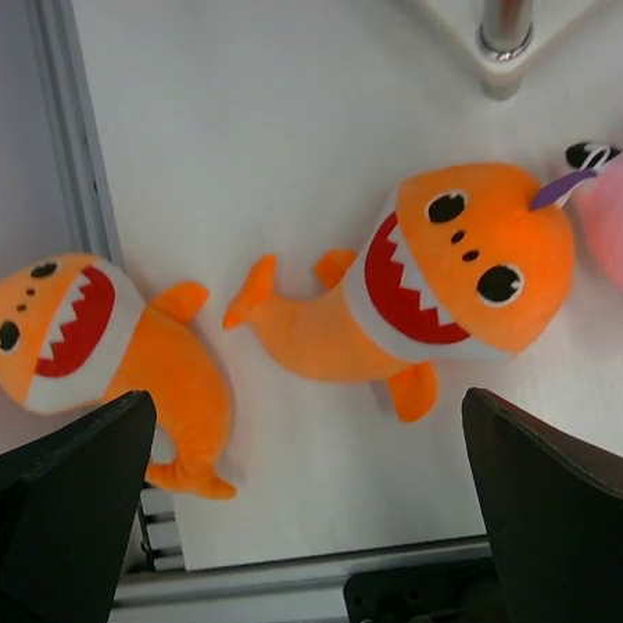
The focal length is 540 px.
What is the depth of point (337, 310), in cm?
33.1
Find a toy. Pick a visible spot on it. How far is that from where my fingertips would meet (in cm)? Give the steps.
Where the fingertips would meet: at (306, 403), depth ≈ 14.9 cm
Toy: at (459, 276), depth ≈ 28.2 cm
Ahead = object depth - fingertip depth = 28.2 - 14.9 = 13.3 cm
Right of the fingertips ≈ 8.1 cm
Down from the fingertips ≈ -4.9 cm
Distance = sqrt(ahead^2 + right^2 + down^2) = sqrt(13.3^2 + 8.1^2 + (-4.9)^2) = 16.3 cm
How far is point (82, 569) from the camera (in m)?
0.104
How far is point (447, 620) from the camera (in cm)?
26.7
